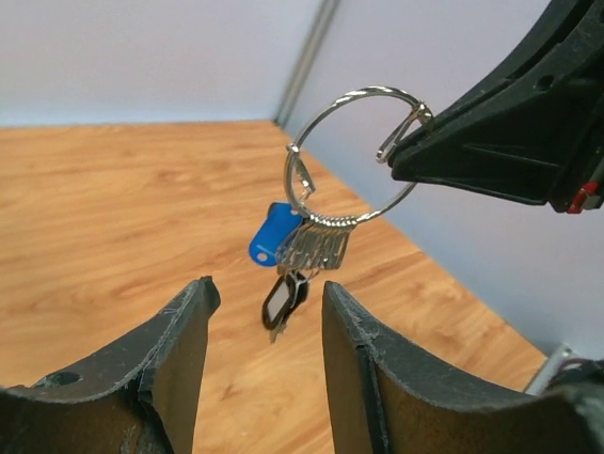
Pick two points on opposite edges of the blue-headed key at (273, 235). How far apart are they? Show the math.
Real span: about 3.9 cm
Opposite edges: (259, 264), (290, 205)
Apparent span = sqrt((290 - 259)^2 + (264 - 205)^2) = 67 px
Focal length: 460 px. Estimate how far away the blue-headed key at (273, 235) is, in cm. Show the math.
Depth = focal length * real span / apparent span = 460 * 3.9 / 67 = 26.8 cm
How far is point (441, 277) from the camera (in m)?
0.790
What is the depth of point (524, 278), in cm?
78.4
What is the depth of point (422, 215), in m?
0.894
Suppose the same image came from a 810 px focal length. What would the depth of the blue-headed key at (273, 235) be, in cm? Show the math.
Depth = focal length * real span / apparent span = 810 * 3.9 / 67 = 47.1 cm
